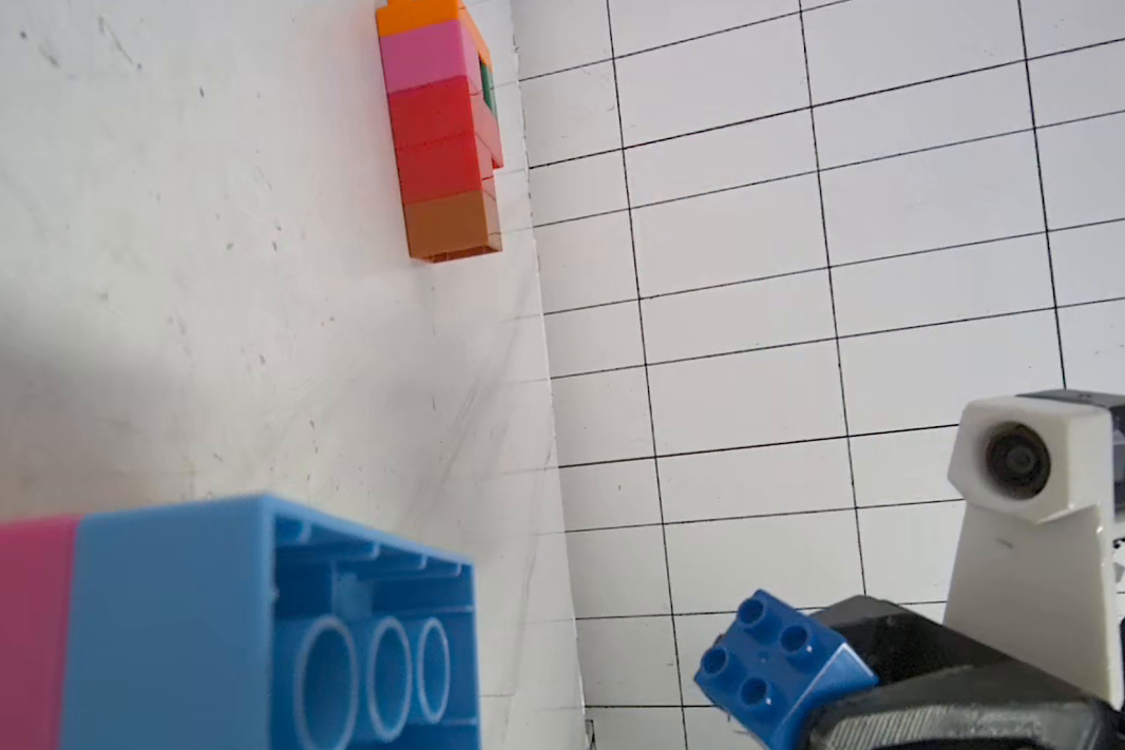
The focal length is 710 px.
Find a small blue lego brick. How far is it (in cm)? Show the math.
Position in the image: (781, 666)
Edges: (746, 728), (823, 626)
Span in the image = √((823 - 746)² + (728 - 626)²) = 128 px
Actual span ≈ 3.3 cm
Depth = focal length · actual span / span in the image = 710 · 3.3 / 128 = 18.3 cm
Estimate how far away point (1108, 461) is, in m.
0.200
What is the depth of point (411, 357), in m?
0.232
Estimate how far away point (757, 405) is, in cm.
65.3
